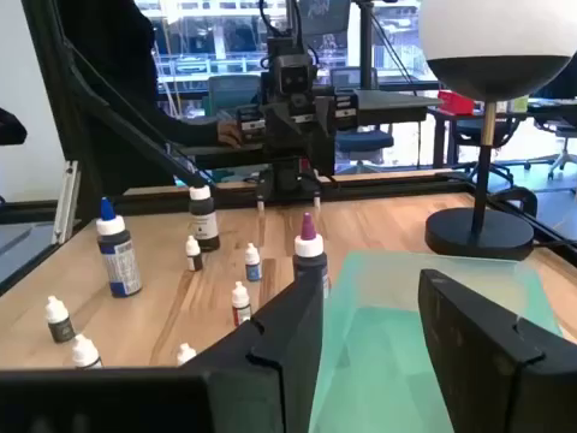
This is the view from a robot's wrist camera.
Question: Estimate the left/right move needed to align the gripper with the purple-tipped bottle at <309, 259>.
Options: 3.8cm to the left | 3.8cm to the right
Answer: 3.8cm to the left

Question: Estimate the left/right move needed to align the gripper with the small white bottle at <87, 360>.
Options: 22.2cm to the right | 22.2cm to the left
Answer: 22.2cm to the left

Question: In the approach direction, what's the distance between the fingertips and the small white bottle at <87, 360>?
Options: 16.7cm | 35.2cm
Answer: 16.7cm

Question: Tell me whether the jaws would still fall short of the purple-tipped bottle at <309, 259> once pushed 20cm along their axis.
Options: No | Yes
Answer: Yes

